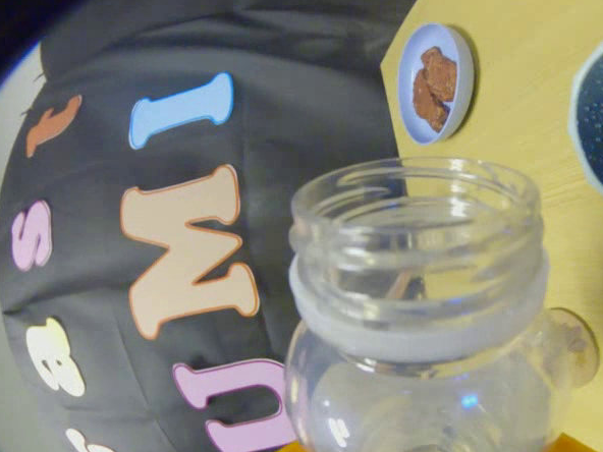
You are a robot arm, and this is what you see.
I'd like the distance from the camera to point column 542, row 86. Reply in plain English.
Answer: Close to 8.9 inches.
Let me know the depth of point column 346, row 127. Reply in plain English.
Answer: 28.3 inches from the camera.
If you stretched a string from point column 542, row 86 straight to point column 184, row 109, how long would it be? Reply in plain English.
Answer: Best guess: 30.8 inches.
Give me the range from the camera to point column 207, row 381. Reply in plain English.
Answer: 26.1 inches or so.
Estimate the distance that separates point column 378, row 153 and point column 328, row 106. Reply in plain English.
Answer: About 7.0 inches.
